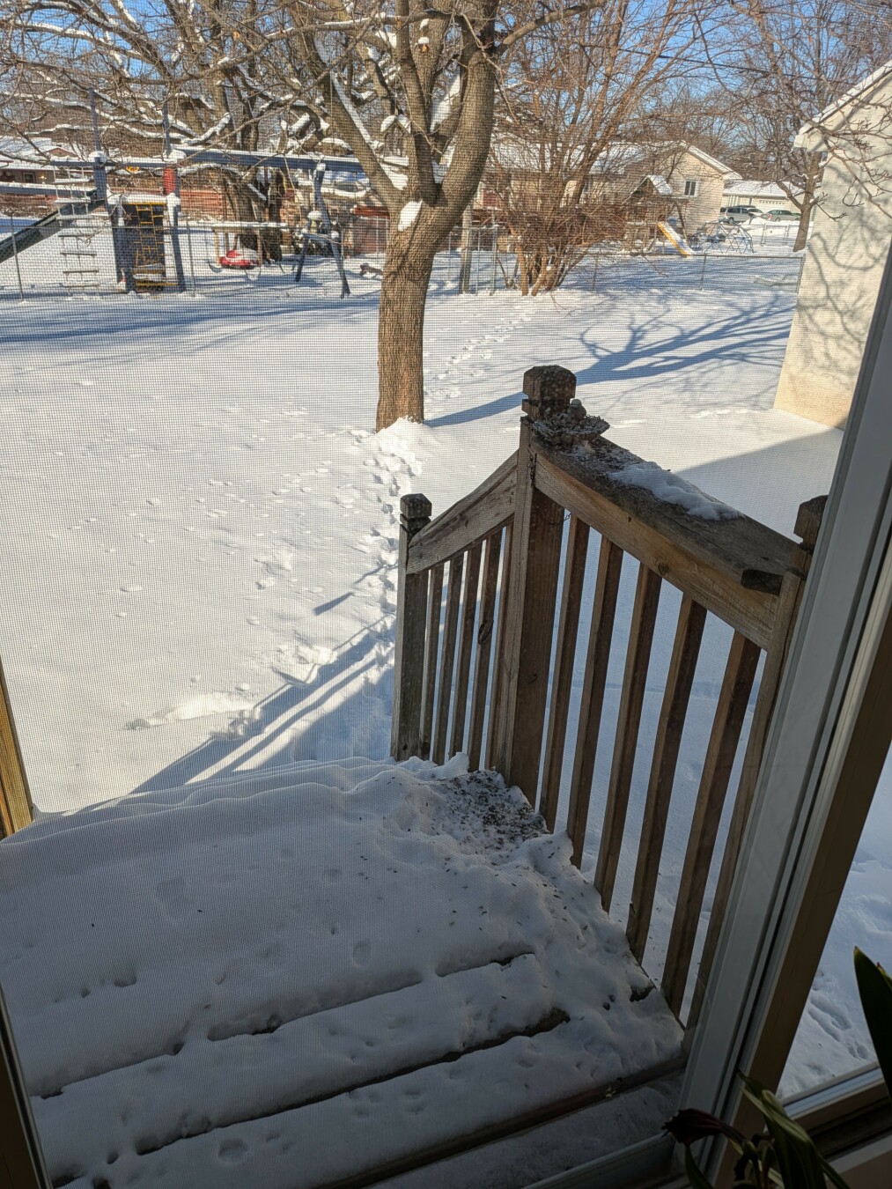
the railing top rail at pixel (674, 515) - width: 0.11 meters
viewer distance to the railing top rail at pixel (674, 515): 1.99 meters
